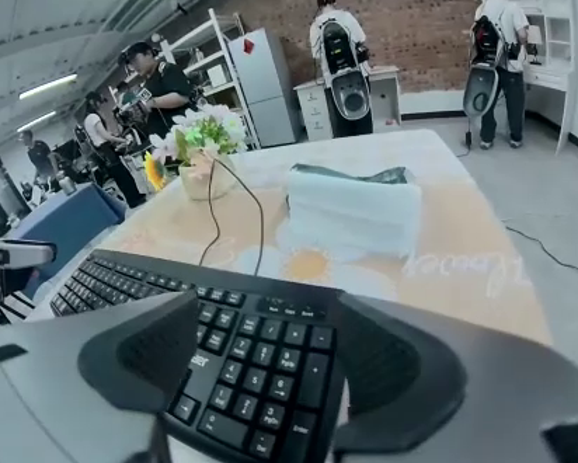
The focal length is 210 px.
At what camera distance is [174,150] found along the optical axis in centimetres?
35.2

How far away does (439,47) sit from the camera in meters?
1.705

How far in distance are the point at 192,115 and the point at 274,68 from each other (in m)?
2.373

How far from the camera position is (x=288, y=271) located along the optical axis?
0.237 meters

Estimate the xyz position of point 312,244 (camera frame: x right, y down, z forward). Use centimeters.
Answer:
(2.8, 1.6, 25.7)

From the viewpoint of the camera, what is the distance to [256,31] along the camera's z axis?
1.728 meters

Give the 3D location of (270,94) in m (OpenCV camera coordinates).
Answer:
(-0.211, -1.686, 2.268)

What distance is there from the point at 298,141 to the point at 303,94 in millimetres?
660

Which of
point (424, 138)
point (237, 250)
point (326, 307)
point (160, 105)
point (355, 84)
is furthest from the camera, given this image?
point (355, 84)

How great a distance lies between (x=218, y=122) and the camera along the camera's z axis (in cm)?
33.5

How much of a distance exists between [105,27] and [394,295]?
4.341 m

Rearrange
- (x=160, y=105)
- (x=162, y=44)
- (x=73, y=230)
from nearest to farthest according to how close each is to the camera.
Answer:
1. (x=73, y=230)
2. (x=160, y=105)
3. (x=162, y=44)

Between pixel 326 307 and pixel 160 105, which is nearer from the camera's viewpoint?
pixel 326 307

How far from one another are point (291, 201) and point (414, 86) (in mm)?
3089

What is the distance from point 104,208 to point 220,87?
89.85 inches

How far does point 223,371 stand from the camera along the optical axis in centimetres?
14.4

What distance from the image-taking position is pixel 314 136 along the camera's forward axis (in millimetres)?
2558

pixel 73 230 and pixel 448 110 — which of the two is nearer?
pixel 73 230

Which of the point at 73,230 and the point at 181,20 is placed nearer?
the point at 73,230

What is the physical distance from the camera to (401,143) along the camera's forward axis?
39.2cm

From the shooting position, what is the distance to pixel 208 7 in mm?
1939

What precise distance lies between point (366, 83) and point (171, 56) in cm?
272.6

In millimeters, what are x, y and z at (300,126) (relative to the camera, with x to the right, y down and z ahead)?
(197, -1518, 2852)
